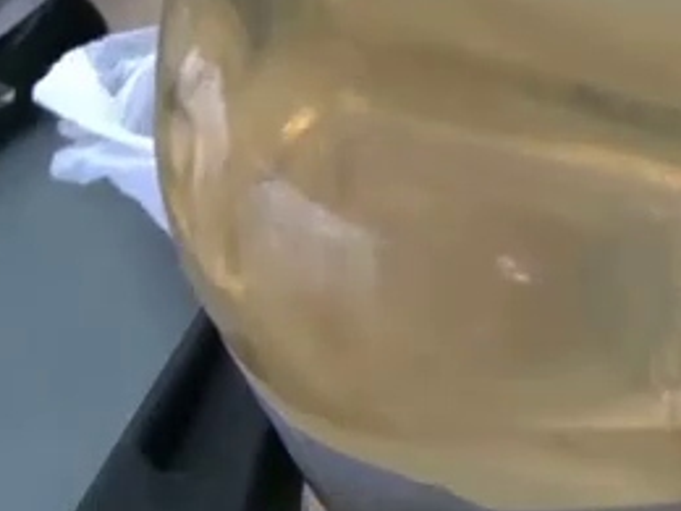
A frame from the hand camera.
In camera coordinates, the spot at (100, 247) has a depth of 1.62m.
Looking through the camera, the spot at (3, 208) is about 1.78m away.
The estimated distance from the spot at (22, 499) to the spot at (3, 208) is 0.64m.
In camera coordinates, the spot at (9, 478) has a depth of 1.39m.
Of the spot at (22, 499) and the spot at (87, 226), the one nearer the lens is the spot at (22, 499).
